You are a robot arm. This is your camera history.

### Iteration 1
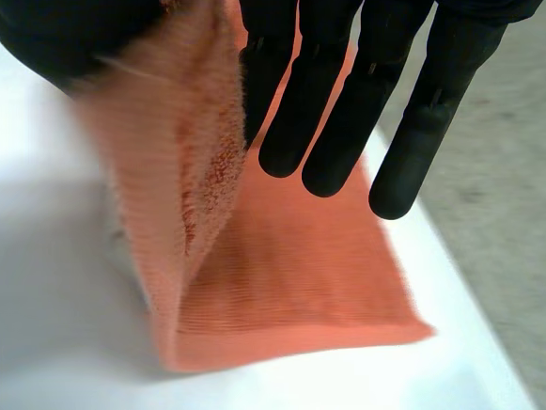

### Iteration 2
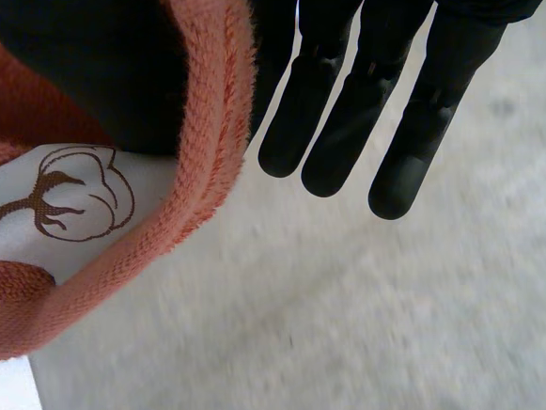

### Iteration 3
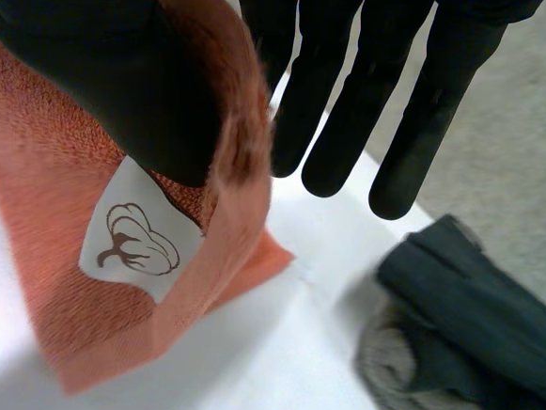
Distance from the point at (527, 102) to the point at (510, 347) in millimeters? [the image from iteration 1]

344

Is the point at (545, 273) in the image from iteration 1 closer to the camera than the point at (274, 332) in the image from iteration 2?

Yes.

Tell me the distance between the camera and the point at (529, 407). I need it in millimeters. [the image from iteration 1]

478

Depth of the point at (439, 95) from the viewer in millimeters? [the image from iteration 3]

119

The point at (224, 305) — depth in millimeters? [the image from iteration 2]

655

